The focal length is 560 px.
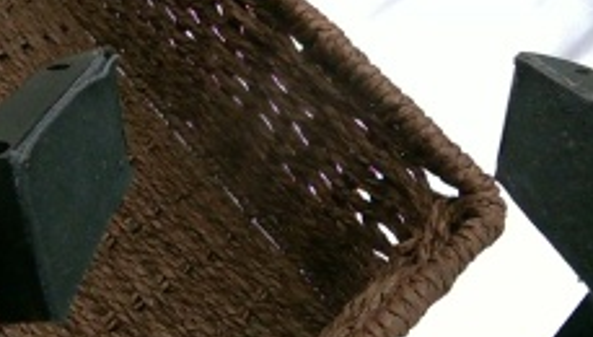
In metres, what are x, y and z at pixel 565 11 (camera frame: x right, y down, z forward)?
(0.166, -0.097, 0.344)

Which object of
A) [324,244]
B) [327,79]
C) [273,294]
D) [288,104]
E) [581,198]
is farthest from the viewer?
[273,294]

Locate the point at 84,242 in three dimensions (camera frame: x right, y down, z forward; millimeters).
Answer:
(-35, 12, 93)

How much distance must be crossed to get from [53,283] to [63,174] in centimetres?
1.6

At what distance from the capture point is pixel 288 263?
23.3 cm

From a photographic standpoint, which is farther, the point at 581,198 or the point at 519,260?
the point at 519,260

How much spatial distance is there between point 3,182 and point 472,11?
30.6 cm

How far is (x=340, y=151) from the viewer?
0.516 feet

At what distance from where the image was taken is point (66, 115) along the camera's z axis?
0.085 m

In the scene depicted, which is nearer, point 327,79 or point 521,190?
point 521,190

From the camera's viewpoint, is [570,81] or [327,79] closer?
[570,81]

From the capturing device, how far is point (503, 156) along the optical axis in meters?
0.124

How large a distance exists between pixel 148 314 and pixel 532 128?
15.9cm

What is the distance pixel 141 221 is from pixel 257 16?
110 mm

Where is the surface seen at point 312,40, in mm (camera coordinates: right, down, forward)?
(4, -33, 141)

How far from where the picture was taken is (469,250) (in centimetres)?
11.8

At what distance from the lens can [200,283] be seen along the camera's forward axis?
8.72 inches

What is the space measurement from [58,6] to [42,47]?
26 mm

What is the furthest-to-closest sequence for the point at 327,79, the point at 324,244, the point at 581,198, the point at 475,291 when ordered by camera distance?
the point at 475,291 > the point at 324,244 > the point at 327,79 > the point at 581,198

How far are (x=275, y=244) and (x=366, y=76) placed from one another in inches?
4.64

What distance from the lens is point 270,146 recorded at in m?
0.189

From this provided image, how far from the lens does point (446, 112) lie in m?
0.289

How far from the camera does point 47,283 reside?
0.081 metres
